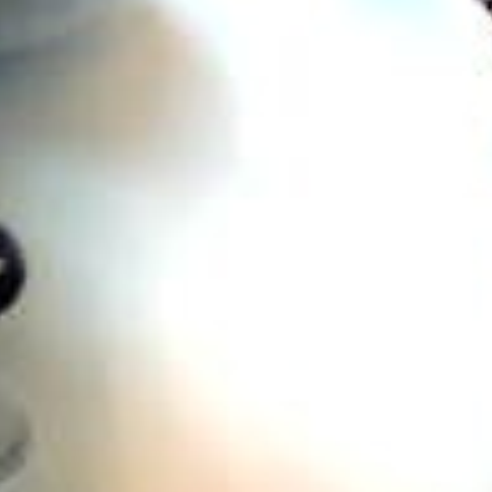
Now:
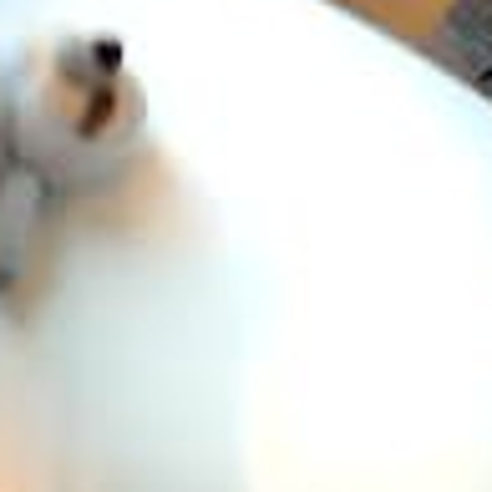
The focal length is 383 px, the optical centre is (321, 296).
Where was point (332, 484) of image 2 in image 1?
[482, 487]
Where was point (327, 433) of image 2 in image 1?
[464, 417]
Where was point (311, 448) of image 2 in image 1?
[455, 448]
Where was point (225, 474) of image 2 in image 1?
out of view
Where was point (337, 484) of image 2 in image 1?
[486, 484]
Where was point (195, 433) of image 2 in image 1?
out of view
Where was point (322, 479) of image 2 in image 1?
[472, 486]
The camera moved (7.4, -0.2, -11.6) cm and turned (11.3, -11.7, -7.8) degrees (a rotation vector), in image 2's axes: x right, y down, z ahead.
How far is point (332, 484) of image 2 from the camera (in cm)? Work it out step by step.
Match in image 1: (482, 487)
Lens distortion: too large to triangulate
Estimated depth: about 22.4 cm
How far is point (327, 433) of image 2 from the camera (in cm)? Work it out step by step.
Match in image 1: (464, 417)
Lens distortion: too large to triangulate
Estimated depth: about 23.6 cm
